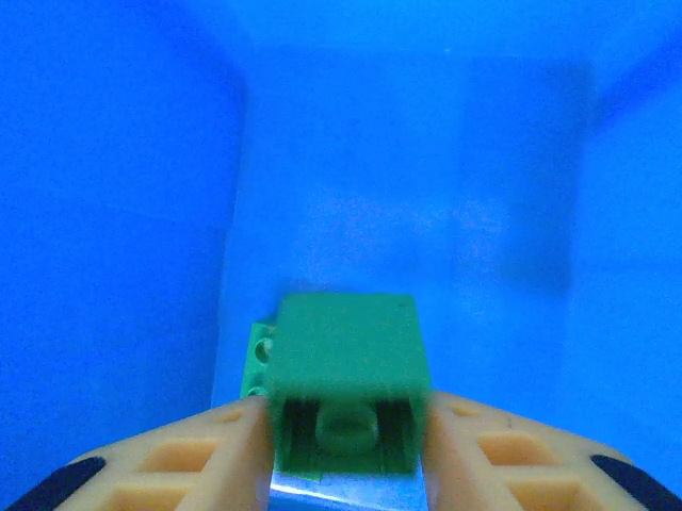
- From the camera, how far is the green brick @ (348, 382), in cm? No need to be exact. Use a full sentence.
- The camera is separated from the green brick @ (348, 382) by 8 cm.
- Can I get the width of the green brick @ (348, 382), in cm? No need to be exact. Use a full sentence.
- From the image, the width of the green brick @ (348, 382) is estimated at 3 cm.
